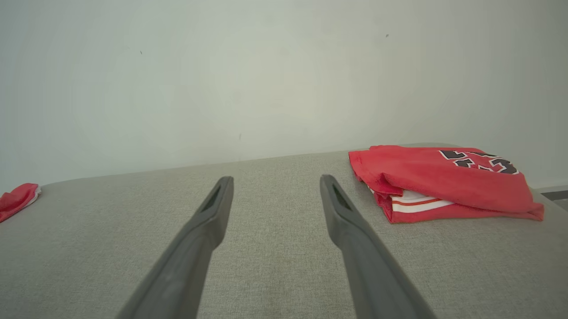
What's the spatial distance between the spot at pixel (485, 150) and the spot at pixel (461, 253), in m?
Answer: 0.539 metres.
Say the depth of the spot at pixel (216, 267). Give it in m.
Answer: 0.233 metres.
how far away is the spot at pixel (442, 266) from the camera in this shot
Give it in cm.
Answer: 20.7 centimetres.
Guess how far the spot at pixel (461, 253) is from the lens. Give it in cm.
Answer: 21.5 centimetres.
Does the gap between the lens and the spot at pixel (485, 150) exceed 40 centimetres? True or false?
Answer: True.
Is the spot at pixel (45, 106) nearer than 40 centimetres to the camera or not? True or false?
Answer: False.
